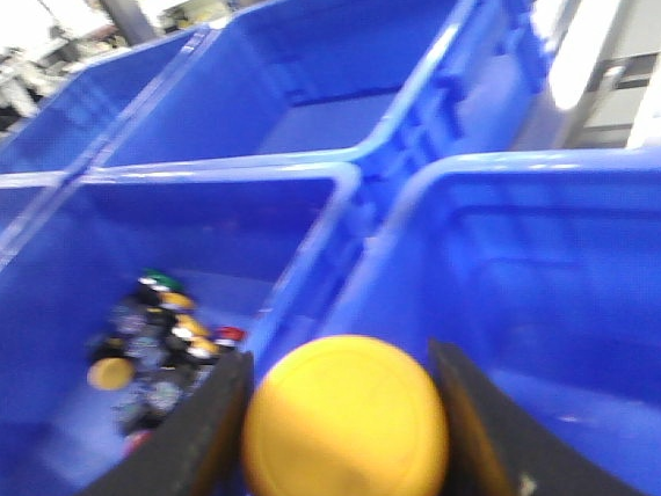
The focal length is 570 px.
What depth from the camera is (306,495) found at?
88 millimetres

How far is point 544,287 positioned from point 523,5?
299 mm

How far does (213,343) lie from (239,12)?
47.6 centimetres

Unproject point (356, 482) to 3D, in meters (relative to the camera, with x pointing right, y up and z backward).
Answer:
(0.004, -0.036, -0.088)

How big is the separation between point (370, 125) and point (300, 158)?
311mm

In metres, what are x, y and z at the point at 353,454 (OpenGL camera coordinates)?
(0.004, -0.033, -0.091)

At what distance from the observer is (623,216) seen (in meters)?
0.28

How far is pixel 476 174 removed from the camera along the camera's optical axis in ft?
1.01

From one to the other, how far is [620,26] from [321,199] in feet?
1.43

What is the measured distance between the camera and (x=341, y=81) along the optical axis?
30.25 inches

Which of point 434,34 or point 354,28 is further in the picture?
point 354,28

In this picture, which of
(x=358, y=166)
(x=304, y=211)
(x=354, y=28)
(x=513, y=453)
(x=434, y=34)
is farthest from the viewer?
(x=354, y=28)

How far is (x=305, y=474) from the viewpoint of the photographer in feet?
0.29

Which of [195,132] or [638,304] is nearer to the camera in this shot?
[638,304]

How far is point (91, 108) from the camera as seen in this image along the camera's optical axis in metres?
1.04

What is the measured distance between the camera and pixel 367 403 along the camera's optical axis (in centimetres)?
9.5

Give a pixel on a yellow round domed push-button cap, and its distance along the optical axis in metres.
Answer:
(346, 428), 0.093 metres

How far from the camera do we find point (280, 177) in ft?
1.35
